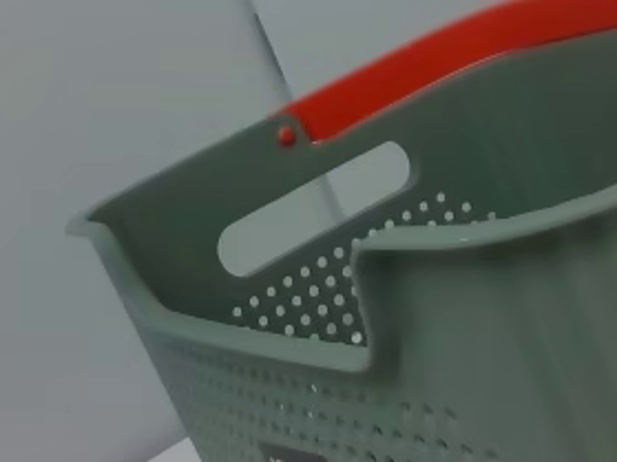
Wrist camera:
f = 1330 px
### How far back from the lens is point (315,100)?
approximately 645mm

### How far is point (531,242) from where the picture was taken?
approximately 287mm

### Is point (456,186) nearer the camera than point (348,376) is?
nope

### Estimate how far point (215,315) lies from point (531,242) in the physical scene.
approximately 344mm

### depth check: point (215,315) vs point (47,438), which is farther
point (47,438)

